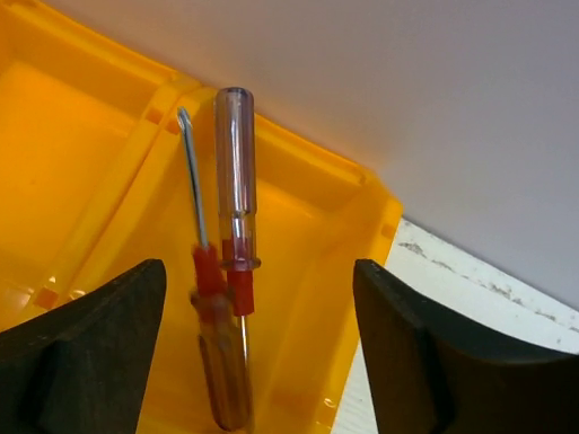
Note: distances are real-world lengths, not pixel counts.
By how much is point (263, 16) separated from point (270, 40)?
13 mm

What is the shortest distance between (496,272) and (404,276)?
70 mm

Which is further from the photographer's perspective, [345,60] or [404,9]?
[345,60]

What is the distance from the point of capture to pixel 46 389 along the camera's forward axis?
0.240 ft

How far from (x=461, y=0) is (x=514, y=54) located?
0.029 metres

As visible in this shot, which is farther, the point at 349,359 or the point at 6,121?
the point at 6,121

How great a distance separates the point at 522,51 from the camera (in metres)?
0.155

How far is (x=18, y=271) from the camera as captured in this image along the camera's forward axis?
22.4cm

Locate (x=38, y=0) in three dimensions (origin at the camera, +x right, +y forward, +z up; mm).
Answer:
(-135, 231, 116)

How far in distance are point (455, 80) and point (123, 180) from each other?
141 mm

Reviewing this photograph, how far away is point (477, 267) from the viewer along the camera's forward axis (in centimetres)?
30.6

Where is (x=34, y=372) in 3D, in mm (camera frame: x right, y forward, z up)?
(-42, 70, -25)

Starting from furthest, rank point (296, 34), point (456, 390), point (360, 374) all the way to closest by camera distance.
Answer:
point (360, 374) → point (296, 34) → point (456, 390)

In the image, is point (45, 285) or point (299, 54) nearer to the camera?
point (45, 285)

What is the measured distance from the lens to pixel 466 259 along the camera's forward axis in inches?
12.00

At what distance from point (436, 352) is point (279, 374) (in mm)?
184

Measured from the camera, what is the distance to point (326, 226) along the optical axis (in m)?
0.279

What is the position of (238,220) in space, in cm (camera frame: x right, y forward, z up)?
(-2.6, 22.5, -0.2)

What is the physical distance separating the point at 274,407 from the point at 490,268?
7.05 inches

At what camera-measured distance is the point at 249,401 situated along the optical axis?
0.706 feet

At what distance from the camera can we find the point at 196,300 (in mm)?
212

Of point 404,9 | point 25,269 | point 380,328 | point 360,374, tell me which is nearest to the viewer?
point 380,328

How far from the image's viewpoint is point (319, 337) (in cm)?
21.3
